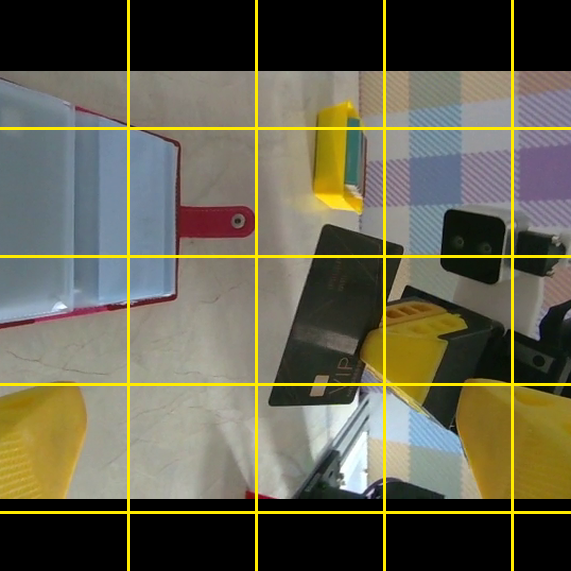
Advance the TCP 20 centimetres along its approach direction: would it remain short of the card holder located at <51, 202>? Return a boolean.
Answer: False
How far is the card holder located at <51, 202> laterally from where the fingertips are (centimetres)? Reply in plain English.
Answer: Roughly 9.6 centimetres left.
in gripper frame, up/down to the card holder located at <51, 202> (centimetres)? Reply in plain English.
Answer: Move 0.9 centimetres up.
